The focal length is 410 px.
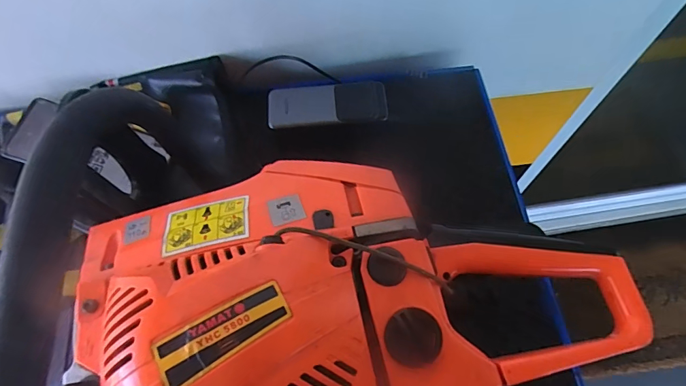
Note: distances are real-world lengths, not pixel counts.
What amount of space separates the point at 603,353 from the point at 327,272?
0.197 meters

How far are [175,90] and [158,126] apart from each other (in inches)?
6.38

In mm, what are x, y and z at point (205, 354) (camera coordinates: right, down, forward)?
(-71, 83, 212)

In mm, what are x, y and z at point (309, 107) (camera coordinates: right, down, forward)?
(-36, -93, 447)

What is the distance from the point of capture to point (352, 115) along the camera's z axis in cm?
44.5

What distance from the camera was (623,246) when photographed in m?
1.380

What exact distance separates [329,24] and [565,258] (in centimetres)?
37.8

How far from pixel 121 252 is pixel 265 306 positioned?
132 millimetres

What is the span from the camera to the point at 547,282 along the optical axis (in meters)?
0.400

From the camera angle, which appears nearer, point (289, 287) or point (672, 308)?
point (289, 287)

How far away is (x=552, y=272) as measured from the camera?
319mm

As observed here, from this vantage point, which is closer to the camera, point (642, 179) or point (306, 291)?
point (306, 291)

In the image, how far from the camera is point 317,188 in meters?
0.302

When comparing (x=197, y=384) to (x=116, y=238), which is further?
(x=116, y=238)

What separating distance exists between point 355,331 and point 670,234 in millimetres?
1559

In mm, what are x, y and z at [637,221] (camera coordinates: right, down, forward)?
(995, 96, 1395)

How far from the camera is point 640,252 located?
4.549ft

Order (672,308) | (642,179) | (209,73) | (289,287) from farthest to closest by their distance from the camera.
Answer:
(642,179) > (672,308) > (209,73) > (289,287)

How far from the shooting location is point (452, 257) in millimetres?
317

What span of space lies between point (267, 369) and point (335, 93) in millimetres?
316

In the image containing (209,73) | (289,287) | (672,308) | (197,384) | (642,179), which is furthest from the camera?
(642,179)

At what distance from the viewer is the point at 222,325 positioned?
0.217 m

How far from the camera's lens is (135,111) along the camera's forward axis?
0.299m
